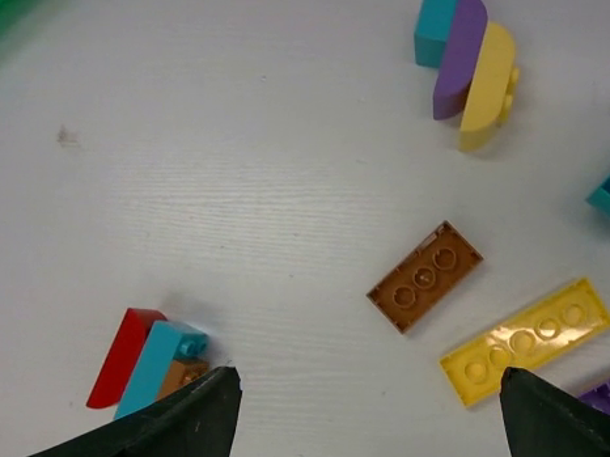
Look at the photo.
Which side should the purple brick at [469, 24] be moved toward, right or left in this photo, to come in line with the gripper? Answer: left
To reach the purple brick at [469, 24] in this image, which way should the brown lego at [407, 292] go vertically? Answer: up
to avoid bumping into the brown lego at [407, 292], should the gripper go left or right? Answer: left
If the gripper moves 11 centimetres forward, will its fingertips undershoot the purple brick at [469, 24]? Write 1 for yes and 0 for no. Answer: 1
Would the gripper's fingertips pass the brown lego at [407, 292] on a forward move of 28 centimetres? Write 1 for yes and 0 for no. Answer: 1
